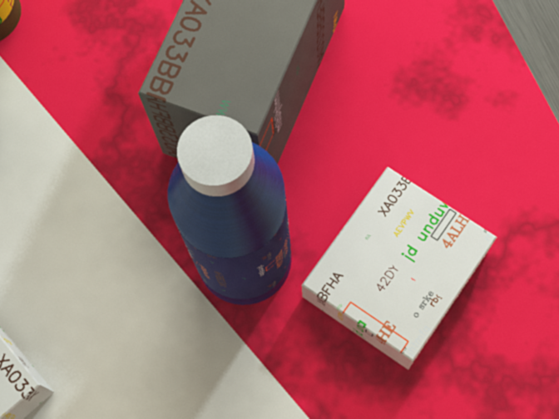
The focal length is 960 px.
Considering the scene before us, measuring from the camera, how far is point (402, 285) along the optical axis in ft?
1.642

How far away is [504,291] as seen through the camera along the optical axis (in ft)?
1.727

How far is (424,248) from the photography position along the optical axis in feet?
1.661

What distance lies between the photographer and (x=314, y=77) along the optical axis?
0.569m

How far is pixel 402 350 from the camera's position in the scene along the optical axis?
0.490 m

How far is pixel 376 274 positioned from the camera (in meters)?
0.503

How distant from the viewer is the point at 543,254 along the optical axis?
532 mm

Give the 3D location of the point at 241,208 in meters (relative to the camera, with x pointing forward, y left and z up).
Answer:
(0.404, 0.016, 0.001)

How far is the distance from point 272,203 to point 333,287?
0.099 meters

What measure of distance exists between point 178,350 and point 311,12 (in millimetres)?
193

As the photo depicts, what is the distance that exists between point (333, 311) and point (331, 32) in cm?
17.1

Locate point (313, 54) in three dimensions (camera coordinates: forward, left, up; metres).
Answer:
(0.539, -0.019, 0.087)

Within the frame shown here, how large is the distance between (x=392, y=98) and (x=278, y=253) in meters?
0.145

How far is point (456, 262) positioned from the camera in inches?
19.81

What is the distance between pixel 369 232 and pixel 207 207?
0.134m

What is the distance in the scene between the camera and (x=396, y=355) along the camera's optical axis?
502 mm

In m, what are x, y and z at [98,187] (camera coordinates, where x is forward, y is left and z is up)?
(0.554, 0.104, 0.013)
